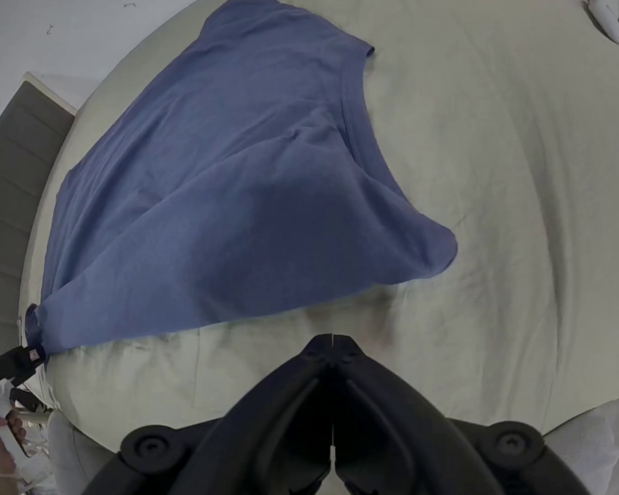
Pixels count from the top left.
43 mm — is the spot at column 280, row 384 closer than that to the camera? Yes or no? No.
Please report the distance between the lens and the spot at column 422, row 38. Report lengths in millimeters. Approximately 173 mm.
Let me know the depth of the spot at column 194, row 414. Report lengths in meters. Approximately 0.162 m.
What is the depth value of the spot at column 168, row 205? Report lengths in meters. Approximately 0.185 m.
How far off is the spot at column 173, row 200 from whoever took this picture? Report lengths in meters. Approximately 0.183 m.
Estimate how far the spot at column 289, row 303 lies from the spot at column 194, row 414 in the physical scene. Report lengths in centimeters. Approximately 12.0 cm.
